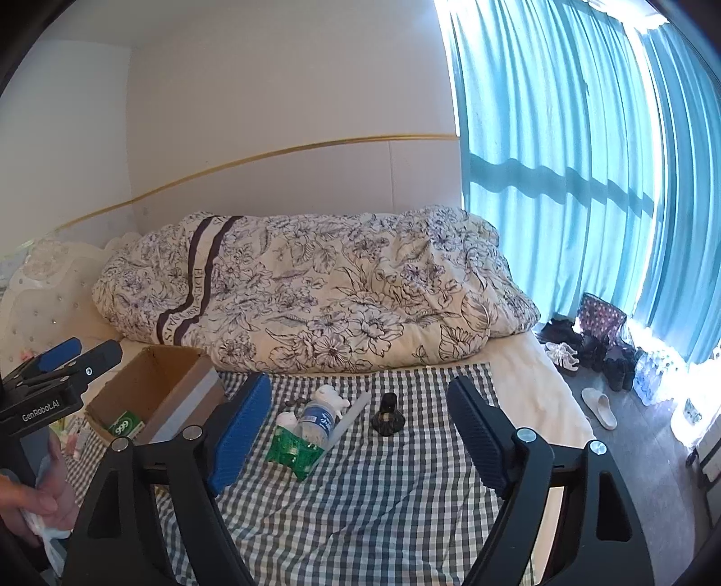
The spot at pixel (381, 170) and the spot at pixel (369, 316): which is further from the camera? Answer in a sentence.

Given the spot at pixel (381, 170) and the spot at pixel (369, 316), the farther one from the lens is the spot at pixel (381, 170).

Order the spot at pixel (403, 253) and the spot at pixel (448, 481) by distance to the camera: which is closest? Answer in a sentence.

Of the two, the spot at pixel (403, 253) and the spot at pixel (448, 481), the one nearest the camera is the spot at pixel (448, 481).

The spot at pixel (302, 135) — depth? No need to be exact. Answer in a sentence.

Seen from the camera, the spot at pixel (302, 135) lies at a depth of 116 centimetres.

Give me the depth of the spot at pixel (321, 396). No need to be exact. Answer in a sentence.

The spot at pixel (321, 396) is at a depth of 53 centimetres.

